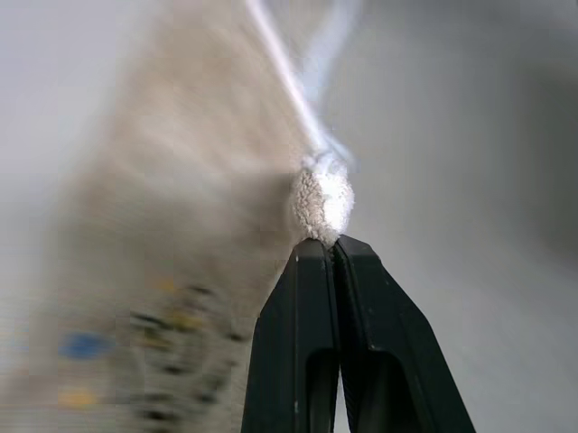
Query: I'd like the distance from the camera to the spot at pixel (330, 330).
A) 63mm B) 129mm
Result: A)
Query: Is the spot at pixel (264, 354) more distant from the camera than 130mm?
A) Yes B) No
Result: B)
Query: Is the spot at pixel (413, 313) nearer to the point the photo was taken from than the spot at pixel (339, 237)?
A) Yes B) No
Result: A)
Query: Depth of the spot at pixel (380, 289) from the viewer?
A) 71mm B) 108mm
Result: A)
